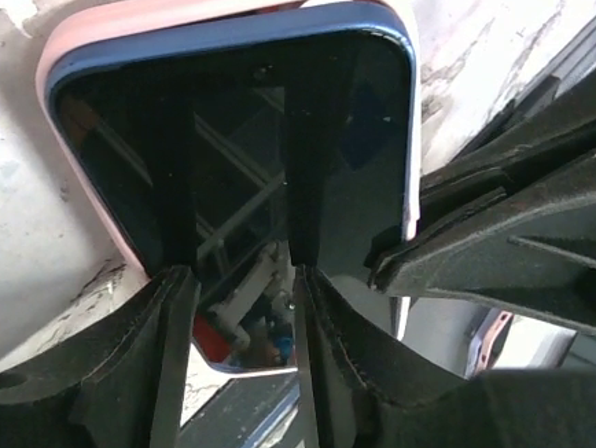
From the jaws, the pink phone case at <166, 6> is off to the left as seen in the photo.
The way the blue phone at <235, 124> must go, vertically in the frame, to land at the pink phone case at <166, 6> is up.
